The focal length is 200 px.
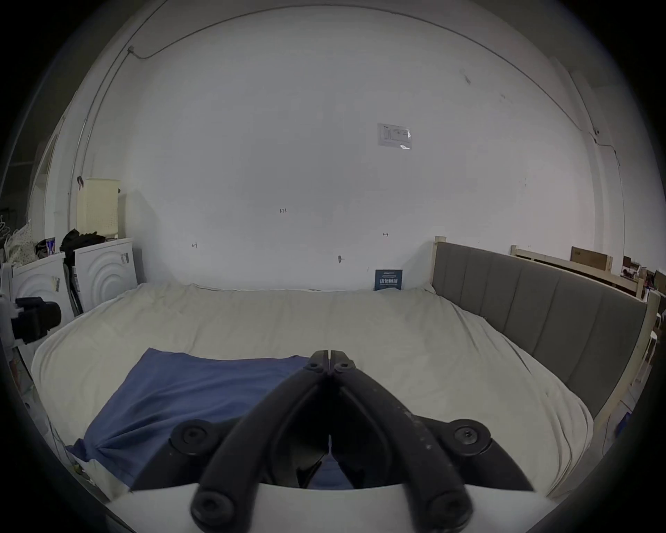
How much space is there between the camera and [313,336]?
64.5cm

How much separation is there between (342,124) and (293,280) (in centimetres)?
102.2

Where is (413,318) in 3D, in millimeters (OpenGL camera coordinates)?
(330, -211, -753)

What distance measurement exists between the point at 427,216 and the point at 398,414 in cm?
128.6

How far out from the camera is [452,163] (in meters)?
1.07

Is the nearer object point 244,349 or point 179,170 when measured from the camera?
point 244,349

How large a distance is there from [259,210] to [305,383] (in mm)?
1180

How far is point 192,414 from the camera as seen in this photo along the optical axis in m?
0.27

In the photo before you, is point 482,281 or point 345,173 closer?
point 482,281

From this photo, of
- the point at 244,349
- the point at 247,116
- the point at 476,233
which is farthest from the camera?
the point at 476,233

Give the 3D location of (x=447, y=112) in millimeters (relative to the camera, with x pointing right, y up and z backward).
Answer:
(826, 1117, -978)

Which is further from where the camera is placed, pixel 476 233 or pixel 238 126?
pixel 476 233

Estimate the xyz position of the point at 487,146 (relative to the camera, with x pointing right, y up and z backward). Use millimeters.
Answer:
(1199, 939, -1025)

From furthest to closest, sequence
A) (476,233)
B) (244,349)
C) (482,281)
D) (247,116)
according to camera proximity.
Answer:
(476,233) → (247,116) → (482,281) → (244,349)

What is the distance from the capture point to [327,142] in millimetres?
1032

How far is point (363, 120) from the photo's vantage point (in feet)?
3.29

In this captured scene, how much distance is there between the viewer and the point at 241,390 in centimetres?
36.7

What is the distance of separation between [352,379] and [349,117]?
53.14 inches

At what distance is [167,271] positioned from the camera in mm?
1151

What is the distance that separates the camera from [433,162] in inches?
42.04

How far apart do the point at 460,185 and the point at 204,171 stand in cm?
173.0

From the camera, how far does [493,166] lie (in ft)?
3.48

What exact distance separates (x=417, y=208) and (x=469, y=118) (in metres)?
0.94
